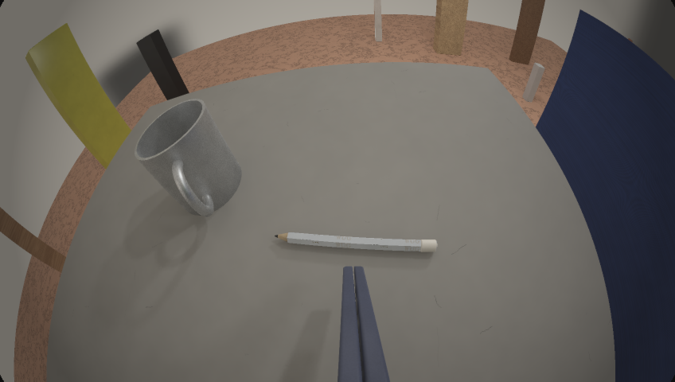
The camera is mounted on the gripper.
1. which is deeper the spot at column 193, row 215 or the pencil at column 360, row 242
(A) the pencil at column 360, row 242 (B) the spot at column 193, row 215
B
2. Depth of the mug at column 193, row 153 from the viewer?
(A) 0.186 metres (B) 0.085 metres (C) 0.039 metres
A
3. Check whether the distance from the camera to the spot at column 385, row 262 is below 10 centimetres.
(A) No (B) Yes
A
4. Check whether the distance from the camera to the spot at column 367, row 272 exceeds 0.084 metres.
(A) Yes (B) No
A
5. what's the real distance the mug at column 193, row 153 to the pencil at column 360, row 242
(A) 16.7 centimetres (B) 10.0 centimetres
A
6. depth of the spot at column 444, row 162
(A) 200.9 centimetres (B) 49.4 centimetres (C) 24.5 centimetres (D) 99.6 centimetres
C
